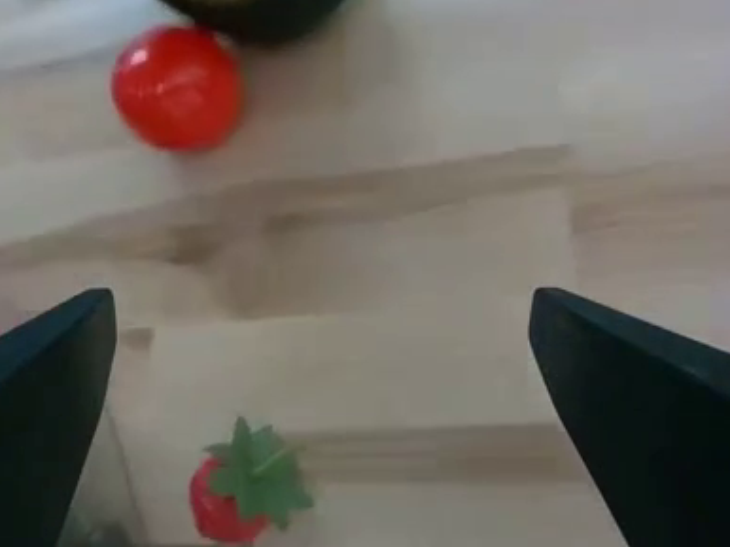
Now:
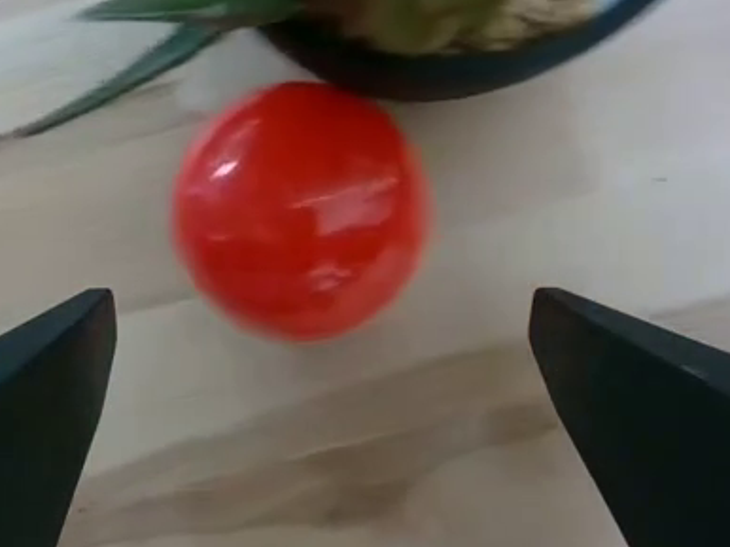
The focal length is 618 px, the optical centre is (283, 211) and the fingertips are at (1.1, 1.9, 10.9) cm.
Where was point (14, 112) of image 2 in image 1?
[73, 47]
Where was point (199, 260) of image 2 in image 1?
[122, 108]
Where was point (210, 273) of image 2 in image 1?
[121, 109]
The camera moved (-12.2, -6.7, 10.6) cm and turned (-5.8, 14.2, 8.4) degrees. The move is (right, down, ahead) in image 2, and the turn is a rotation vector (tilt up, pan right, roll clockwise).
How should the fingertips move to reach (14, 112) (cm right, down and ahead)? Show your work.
In image 1: (73, 47)
Lens distortion: small
With the camera's turn undone = (73, 47) rotated by (5.8, -14.2, -8.4) degrees = (-161, 1)
Parallax in x = -161 − 14 = -175 px
Pixels from centre = -161 − 283 = -444 px
Depth = (focal length × move right − pixels from centre × move ahead) ÷ parallax = (618 × (-12.2) − (-444) × 10.6) ÷ (-175) = (-7539.6 − (-4706.4)) ÷ (-175) = -2833.2 ÷ (-175) = 16.2 cm
Right of the camera = (x − centre x) × depth ÷ focal length = (14 − 283) × 16.2 ÷ 618 = -7.1 cm
Down from the camera = (y − centre y) × depth ÷ focal length = (112 − 211) × 16.2 ÷ 618 = -2.6 cm
Offset = (right, down, depth) − fingertips = (-7.1, -2.6, 16.2) − (1.1, 1.9, 10.9) = (-8.2, -4.5, 5.3) cm
Between the fingers? no
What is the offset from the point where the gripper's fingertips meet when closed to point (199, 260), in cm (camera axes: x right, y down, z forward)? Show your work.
In image 1: (122, 108)
Lens distortion: small
With the camera's turn undone = (122, 108) rotated by (5.8, -14.2, -8.4) degrees = (-83, 68)
Parallax in x = -83 − 199 = -282 px
Pixels from centre = -83 − 283 = -366 px
Depth = (focal length × move right − pixels from centre × move ahead) ÷ parallax = (618 × (-12.2) − (-366) × 10.6) ÷ (-282) = (-7539.6 − (-3879.6)) ÷ (-282) = -3660 ÷ (-282) = 13.0 cm
Right of the camera = (x − centre x) × depth ÷ focal length = (199 − 283) × 13.0 ÷ 618 = -1.8 cm
Down from the camera = (y − centre y) × depth ÷ focal length = (260 − 211) × 13.0 ÷ 618 = 1.0 cm
Offset = (right, down, depth) − fingertips = (-1.8, 1.0, 13.0) − (1.1, 1.9, 10.9) = (-2.9, -0.9, 2.1) cm
Between the fingers? no
